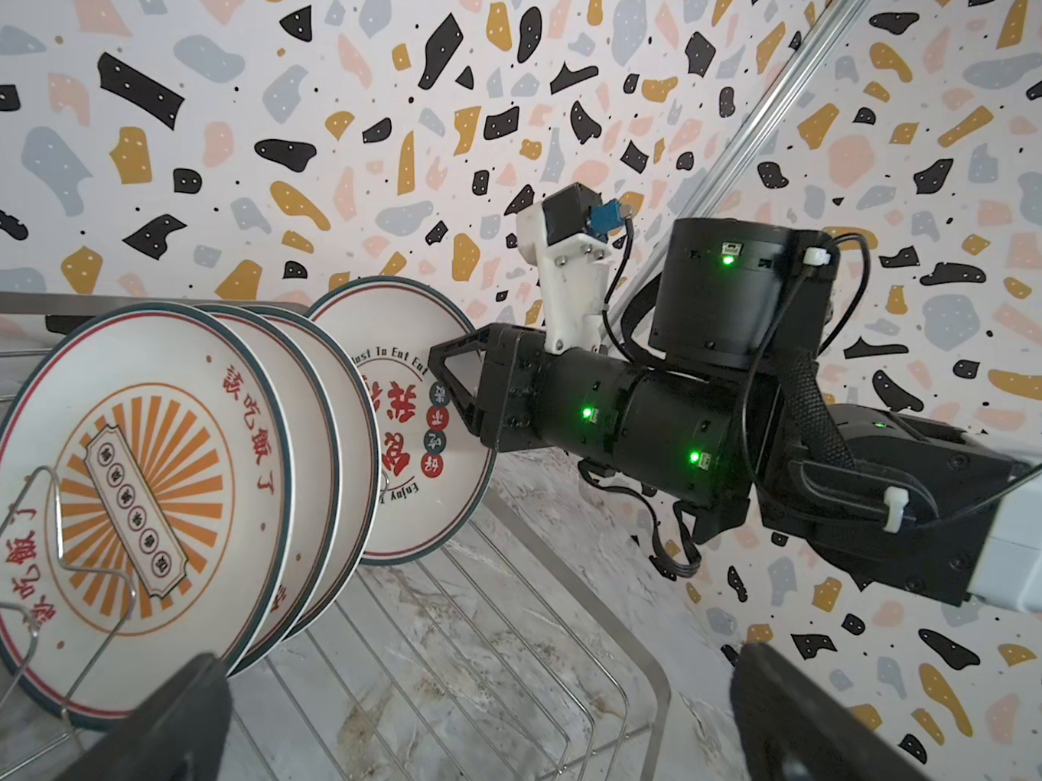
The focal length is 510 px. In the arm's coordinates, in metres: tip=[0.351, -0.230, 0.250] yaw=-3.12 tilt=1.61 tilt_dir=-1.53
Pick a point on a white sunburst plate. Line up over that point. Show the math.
White sunburst plate: pixel (148, 411)
Spot straight below the gripper: below the image
Error right in the image ≈ -0.123 m
Error up in the image ≈ 0.166 m
Image right, in the arm's axes = (cos(yaw), sin(yaw)) = (cos(-3.12), sin(-3.12)) = (-1.000, -0.022)
Image up, in the arm's axes = (-sin(yaw), cos(yaw)) = (0.022, -1.000)
Move = error right * image right + error up * image up = -0.123 * (-1.000, -0.022) + 0.166 * (0.022, -1.000) = (0.127, -0.163) m
New position = tip + move = (0.351, -0.230) + (0.127, -0.163) = (0.478, -0.393) m
Length of the move = sqrt(0.127^2 + (-0.163)^2) = 0.207 m
Lined up already (within 0.02 m)? 0.207 >= 0.02, so no
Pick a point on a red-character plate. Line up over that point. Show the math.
Red-character plate: pixel (389, 318)
Spot straight below the gripper: below the image
Error right in the image ≈ -0.039 m
Error up in the image ≈ 0.313 m
Image right, in the arm's axes = (cos(yaw), sin(yaw)) = (cos(-3.12), sin(-3.12)) = (-1.000, -0.022)
Image up, in the arm's axes = (-sin(yaw), cos(yaw)) = (0.022, -1.000)
Move = error right * image right + error up * image up = -0.039 * (-1.000, -0.022) + 0.313 * (0.022, -1.000) = (0.046, -0.312) m
New position = tip + move = (0.351, -0.230) + (0.046, -0.312) = (0.397, -0.542) m
Length of the move = sqrt(0.046^2 + (-0.312)^2) = 0.315 m
Lined up already (within 0.02 m)? 0.315 >= 0.02, so no
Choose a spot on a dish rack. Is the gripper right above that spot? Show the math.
Dish rack: pixel (470, 694)
Spot straight below the gripper: below the image
Error right in the image ≈ 0.135 m
Error up in the image ≈ 0.199 m
Image right, in the arm's axes = (cos(yaw), sin(yaw)) = (cos(-3.12), sin(-3.12)) = (-1.000, -0.022)
Image up, in the arm's axes = (-sin(yaw), cos(yaw)) = (0.022, -1.000)
Move = error right * image right + error up * image up = 0.135 * (-1.000, -0.022) + 0.199 * (0.022, -1.000) = (-0.131, -0.202) m
New position = tip + move = (0.351, -0.230) + (-0.131, -0.202) = (0.220, -0.432) m
Length of the move = sqrt((-0.131)^2 + (-0.202)^2) = 0.241 m
Lined up (within 0.02 m)? 0.241 >= 0.02, so no
